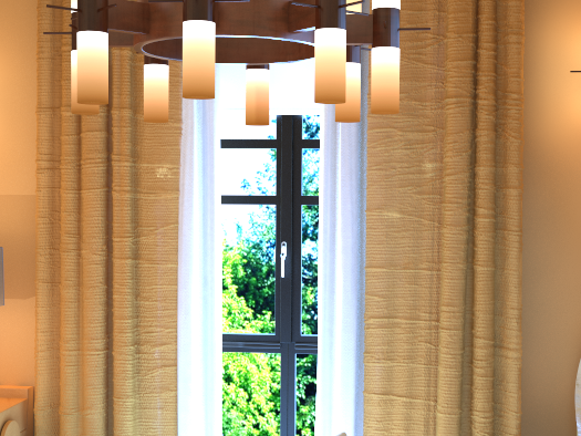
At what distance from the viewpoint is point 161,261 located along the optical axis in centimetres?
493

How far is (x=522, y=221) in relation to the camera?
4.84 m

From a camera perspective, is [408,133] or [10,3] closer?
[408,133]

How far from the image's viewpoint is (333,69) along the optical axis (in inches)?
105

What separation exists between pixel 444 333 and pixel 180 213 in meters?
1.43

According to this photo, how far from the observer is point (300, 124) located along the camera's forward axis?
17.1ft

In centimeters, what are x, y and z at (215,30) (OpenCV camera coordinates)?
(-21, -53, 279)

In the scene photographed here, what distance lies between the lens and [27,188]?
17.0 feet

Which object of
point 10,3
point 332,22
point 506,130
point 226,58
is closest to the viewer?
point 332,22

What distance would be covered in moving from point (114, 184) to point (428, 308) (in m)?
1.67

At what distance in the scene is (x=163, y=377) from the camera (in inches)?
195

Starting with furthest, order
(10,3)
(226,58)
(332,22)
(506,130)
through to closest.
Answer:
(10,3)
(506,130)
(226,58)
(332,22)

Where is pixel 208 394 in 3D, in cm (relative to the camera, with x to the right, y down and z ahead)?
(-42, 90, 498)

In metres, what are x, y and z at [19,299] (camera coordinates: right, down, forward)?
(-1.43, 0.43, 5.19)

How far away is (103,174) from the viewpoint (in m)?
4.91

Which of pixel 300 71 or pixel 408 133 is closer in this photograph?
pixel 408 133

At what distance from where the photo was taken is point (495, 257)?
4.73m

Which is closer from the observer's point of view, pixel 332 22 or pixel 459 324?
pixel 332 22

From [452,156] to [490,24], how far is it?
0.65 m

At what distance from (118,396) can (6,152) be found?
1.42 meters

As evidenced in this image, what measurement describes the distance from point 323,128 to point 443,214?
724 millimetres

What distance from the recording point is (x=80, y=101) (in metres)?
2.78

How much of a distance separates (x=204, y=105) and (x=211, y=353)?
1.25 metres
